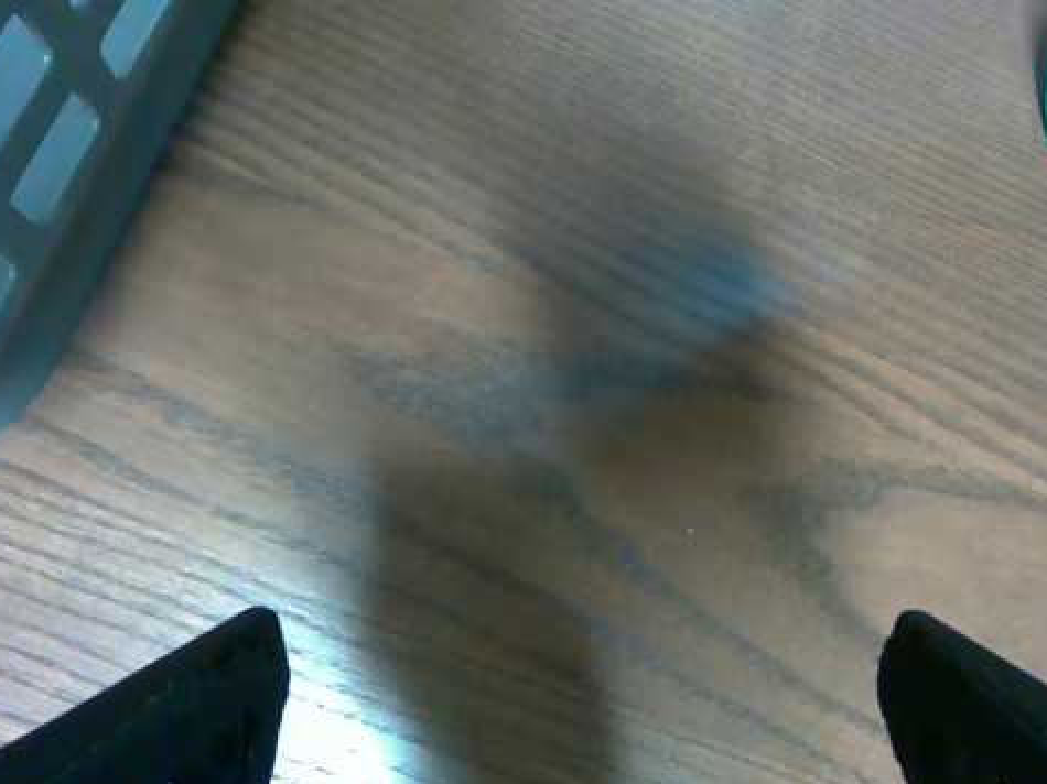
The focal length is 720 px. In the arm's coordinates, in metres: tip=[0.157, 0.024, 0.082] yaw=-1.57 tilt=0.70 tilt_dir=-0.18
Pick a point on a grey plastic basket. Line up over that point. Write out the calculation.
Grey plastic basket: at (27, 89)
Spot straight below the gripper: (519, 610)
Error right in the image: about -0.099 m
Error up in the image: about 0.097 m
Image right, in the arm's axes = (cos(yaw), sin(yaw)) = (cos(-1.57), sin(-1.57)) = (0.001, -1.000)
Image up, in the arm's axes = (-sin(yaw), cos(yaw)) = (1.000, 0.001)
Move = error right * image right + error up * image up = -0.099 * (0.001, -1.000) + 0.097 * (1.000, 0.001) = (0.097, 0.099) m
New position = tip + move = (0.157, 0.024) + (0.097, 0.099) = (0.254, 0.123) m
Distance to move = sqrt(0.097^2 + 0.099^2) = 0.139 m
Lined up already (within 0.02 m)? 0.139 >= 0.02, so no
